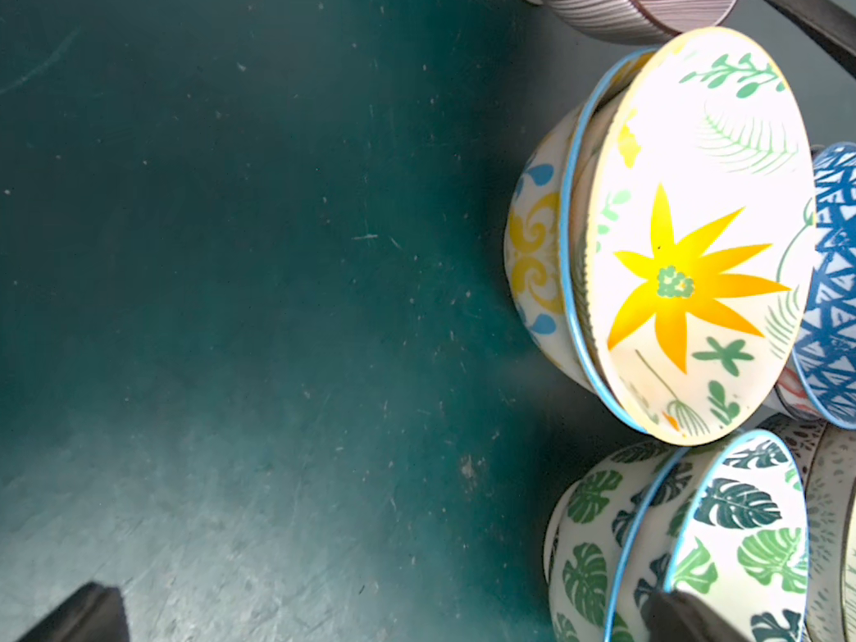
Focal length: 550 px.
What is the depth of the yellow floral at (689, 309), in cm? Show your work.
Physical size ≈ 5.6 cm
Edge pixels: (673, 364), (716, 220)
Apparent size = √((716 - 673)² + (364 - 220)²) = 150 px
Depth = focal length × physical size / apparent size = 550 × 5.6 / 150 = 20.5 cm
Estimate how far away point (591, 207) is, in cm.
14.2
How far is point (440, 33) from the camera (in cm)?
18.9
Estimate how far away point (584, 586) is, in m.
0.181
